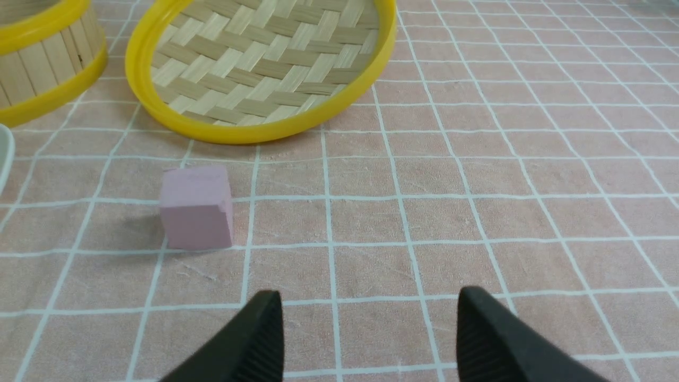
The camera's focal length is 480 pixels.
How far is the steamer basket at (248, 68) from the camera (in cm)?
38.4
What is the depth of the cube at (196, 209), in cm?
27.5
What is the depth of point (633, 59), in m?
0.490
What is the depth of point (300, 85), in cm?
38.3
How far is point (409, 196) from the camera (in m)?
0.318
